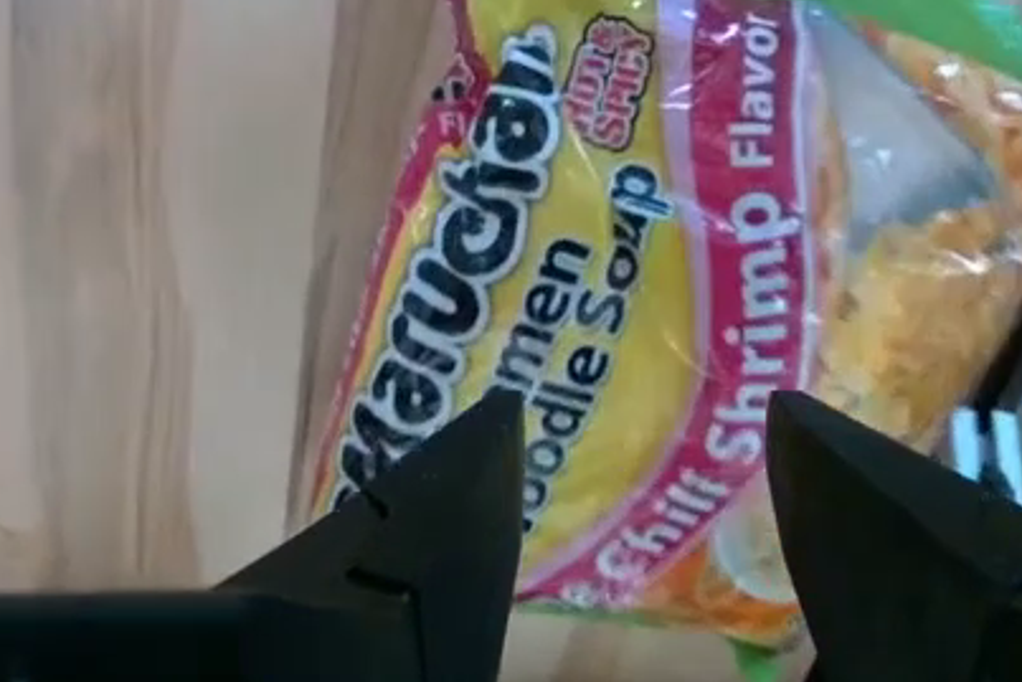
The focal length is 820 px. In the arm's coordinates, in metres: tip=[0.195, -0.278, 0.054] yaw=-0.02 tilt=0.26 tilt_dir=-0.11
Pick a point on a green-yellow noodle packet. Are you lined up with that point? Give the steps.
Green-yellow noodle packet: at (739, 257)
Where the gripper would land: (613, 379)
Error right in the image: about 0.018 m
Error up in the image: about 0.019 m
Image right, in the arm's axes = (cos(yaw), sin(yaw)) = (cos(-0.02), sin(-0.02)) = (1.000, -0.020)
Image up, in the arm's axes = (-sin(yaw), cos(yaw)) = (0.020, 1.000)
Move = error right * image right + error up * image up = 0.018 * (1.000, -0.020) + 0.019 * (0.020, 1.000) = (0.018, 0.019) m
Target = tip + move = (0.195, -0.278) + (0.018, 0.019) = (0.213, -0.259) m
Length of the move = sqrt(0.018^2 + 0.019^2) = 0.026 m
Lined up (within 0.02 m)? 0.026 >= 0.02, so no
